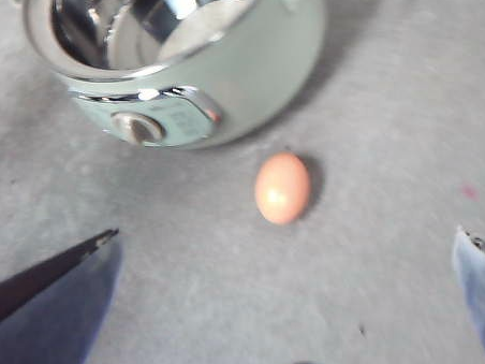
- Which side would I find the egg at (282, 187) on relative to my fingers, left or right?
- Left!
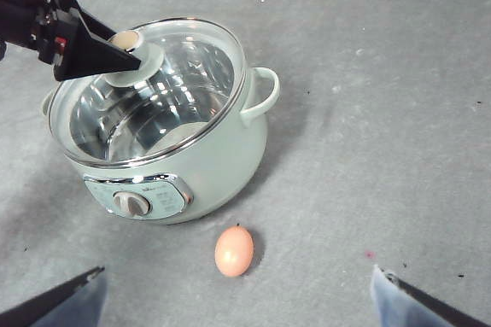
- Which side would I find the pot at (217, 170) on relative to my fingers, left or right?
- Left!
